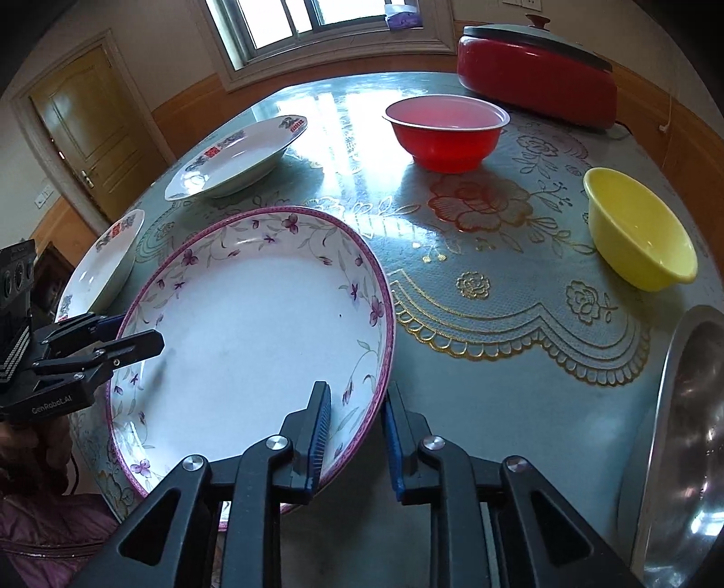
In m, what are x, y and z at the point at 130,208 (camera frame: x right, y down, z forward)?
(-0.475, -0.227, 0.405)

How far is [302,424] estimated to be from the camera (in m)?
0.090

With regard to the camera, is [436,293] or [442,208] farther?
[442,208]

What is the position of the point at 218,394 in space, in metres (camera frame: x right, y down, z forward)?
(-0.084, 0.047, 0.149)

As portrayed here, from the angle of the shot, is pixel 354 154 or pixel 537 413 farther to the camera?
pixel 354 154

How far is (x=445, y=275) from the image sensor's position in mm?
167

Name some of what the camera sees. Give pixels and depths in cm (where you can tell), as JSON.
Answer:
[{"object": "red bowl", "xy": [446, 135], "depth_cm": 17.0}, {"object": "green table cover", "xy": [475, 385], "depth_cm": 12.9}, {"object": "lid", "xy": [520, 35]}, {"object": "shiny metal bowl", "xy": [679, 434]}, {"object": "yellow bowl", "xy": [640, 228]}]

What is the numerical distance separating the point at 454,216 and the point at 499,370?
0.396 feet

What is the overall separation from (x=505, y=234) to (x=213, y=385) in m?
0.223

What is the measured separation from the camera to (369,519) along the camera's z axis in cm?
10.5

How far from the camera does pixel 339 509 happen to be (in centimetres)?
11.0

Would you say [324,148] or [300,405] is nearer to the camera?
[300,405]

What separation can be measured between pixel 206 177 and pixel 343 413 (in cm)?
36.5

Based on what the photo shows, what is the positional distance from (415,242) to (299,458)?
0.156 metres

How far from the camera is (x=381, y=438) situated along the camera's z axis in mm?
126

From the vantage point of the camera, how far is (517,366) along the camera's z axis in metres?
0.128

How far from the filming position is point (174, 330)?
0.180 m

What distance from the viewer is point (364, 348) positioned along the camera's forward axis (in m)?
0.137
